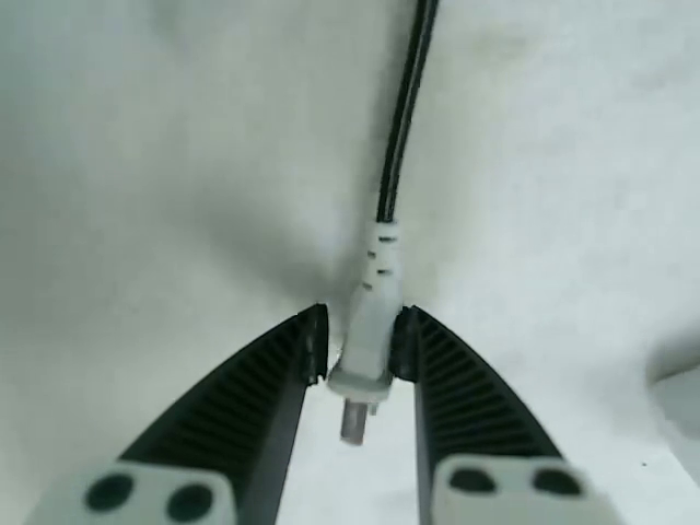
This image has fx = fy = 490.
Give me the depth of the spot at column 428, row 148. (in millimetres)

That's 107 mm.

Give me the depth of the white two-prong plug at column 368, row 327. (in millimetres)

That's 116 mm.

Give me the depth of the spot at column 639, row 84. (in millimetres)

That's 102 mm.

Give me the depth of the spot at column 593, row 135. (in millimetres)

That's 106 mm.

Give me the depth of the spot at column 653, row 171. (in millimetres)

That's 109 mm.

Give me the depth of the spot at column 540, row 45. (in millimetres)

That's 99 mm.

